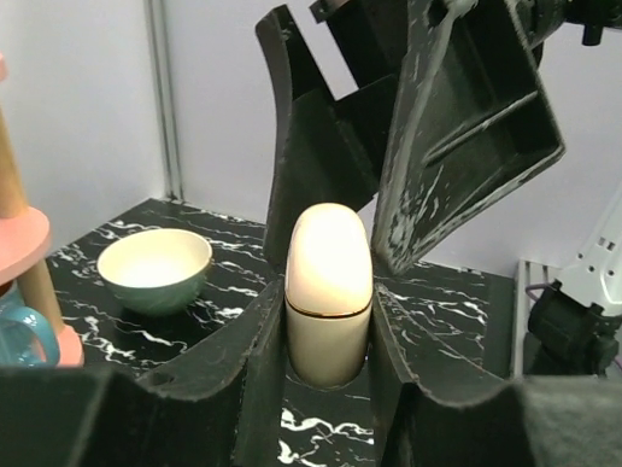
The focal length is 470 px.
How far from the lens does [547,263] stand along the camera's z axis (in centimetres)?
82.8

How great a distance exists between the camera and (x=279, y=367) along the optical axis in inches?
4.38

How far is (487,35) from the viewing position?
0.155m

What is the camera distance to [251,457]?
0.239 ft

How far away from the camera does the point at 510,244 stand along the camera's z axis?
840 mm

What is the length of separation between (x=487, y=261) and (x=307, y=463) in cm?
54.7

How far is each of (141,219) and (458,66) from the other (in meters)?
0.860

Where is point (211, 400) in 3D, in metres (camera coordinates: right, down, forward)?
(-0.011, 0.018, 0.051)

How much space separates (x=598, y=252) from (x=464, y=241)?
16.13 inches

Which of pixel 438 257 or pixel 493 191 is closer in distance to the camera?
pixel 493 191

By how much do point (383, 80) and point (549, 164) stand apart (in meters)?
0.083

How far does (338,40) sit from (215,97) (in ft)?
2.430

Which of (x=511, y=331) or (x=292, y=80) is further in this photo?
(x=511, y=331)

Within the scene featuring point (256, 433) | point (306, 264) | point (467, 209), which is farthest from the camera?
point (467, 209)

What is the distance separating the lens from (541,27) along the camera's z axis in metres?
0.221

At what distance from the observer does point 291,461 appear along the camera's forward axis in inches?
19.00

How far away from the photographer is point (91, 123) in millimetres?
820

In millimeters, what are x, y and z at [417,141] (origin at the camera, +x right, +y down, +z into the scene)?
(33, -28, 144)

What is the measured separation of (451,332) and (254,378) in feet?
2.086

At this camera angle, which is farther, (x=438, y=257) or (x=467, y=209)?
(x=438, y=257)

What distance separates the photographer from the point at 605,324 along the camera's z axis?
0.464m

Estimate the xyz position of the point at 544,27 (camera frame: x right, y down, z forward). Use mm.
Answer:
(114, -101, 224)

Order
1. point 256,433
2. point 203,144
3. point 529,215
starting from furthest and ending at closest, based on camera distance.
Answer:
1. point 203,144
2. point 529,215
3. point 256,433
